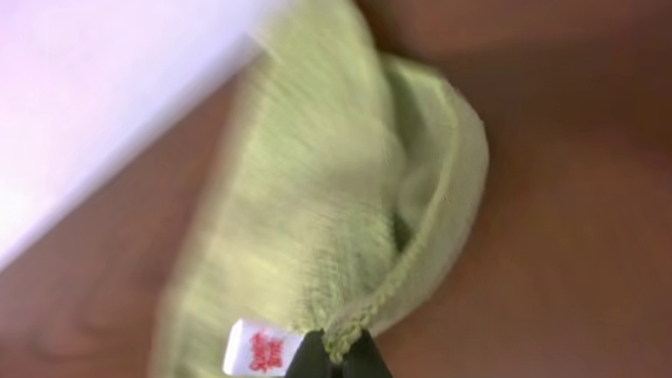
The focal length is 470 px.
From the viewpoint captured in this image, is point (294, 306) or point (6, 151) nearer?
point (294, 306)

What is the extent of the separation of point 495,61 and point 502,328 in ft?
0.385

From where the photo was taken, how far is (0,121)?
1.113ft

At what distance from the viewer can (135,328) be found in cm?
34.7

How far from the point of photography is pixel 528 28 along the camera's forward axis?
8.07 inches

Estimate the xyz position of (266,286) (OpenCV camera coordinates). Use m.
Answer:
(-0.039, 0.055, 0.262)

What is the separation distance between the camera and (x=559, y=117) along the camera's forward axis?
0.192 m

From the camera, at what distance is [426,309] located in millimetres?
213

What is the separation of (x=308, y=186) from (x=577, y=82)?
5.34 inches

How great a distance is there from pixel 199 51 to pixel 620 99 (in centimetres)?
24.8

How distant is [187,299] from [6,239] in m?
0.335

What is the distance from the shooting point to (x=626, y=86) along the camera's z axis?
17.9cm

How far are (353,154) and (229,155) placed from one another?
104 mm

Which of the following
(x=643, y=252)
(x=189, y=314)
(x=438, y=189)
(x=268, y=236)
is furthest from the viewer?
(x=189, y=314)

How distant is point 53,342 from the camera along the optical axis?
0.421 metres

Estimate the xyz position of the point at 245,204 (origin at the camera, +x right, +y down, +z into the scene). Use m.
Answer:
(-0.055, 0.010, 0.286)

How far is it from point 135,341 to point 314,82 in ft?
0.775

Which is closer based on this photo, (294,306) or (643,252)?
(643,252)

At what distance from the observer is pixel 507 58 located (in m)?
0.209

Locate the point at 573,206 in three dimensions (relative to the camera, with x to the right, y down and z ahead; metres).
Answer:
(0.093, 0.007, 0.184)

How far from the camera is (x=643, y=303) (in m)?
0.165

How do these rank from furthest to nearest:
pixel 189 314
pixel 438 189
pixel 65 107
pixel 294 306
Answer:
pixel 65 107, pixel 189 314, pixel 294 306, pixel 438 189
